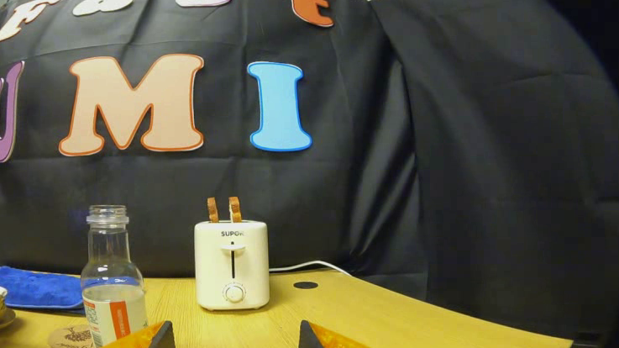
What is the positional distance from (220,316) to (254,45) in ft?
2.598

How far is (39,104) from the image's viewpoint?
1.357ft

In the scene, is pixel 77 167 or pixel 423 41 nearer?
pixel 77 167

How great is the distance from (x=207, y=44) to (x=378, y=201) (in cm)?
70.5

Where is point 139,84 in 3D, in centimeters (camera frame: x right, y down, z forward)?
(-40.6, -27.9, 54.8)

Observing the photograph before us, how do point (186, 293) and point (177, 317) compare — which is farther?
point (186, 293)

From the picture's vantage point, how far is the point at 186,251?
0.571 m

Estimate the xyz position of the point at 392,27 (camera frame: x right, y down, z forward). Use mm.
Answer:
(378, -676, 909)

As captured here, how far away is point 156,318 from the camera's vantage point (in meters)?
0.316

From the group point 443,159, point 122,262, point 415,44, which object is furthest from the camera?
point 415,44

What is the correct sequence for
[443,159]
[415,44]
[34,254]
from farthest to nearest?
[415,44]
[443,159]
[34,254]

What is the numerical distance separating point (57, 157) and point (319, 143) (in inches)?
27.31

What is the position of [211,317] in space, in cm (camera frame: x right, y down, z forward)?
(-14.8, 26.1, 34.9)

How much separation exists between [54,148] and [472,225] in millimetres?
1104

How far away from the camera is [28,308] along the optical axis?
19.3 centimetres

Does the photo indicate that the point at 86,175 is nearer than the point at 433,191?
Yes

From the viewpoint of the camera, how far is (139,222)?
0.524 m

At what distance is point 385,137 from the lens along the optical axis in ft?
2.616

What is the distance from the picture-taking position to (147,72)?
0.562 metres

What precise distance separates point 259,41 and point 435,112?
578 millimetres

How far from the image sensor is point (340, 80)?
0.808 m

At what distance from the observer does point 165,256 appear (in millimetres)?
548

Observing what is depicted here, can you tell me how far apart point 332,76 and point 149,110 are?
0.545 meters
